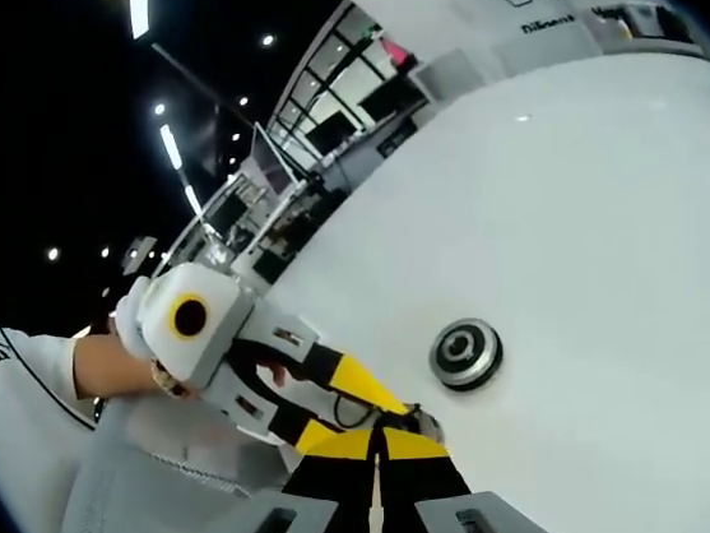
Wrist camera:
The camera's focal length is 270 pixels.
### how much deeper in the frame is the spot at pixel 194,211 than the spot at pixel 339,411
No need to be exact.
4.71 m

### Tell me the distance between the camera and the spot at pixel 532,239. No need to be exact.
0.18 m

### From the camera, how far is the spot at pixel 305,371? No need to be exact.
0.15 m

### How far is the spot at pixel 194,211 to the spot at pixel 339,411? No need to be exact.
5.95 m

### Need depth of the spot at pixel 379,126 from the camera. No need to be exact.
2.04 m

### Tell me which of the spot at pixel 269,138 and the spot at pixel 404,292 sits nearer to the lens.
the spot at pixel 404,292

